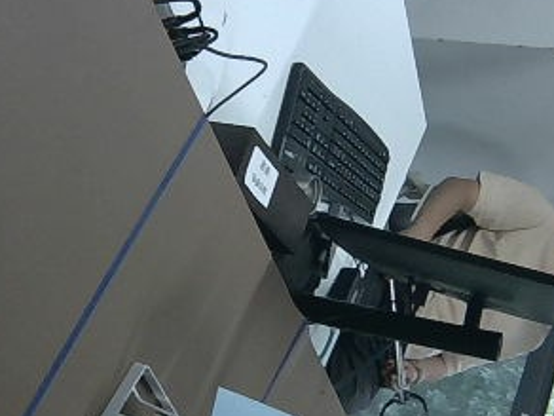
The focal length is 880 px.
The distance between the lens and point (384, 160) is 62.7 inches.
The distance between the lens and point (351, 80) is 57.1 inches.
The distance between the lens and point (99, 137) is 28.6 inches.
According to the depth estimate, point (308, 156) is 51.6 inches from the camera.
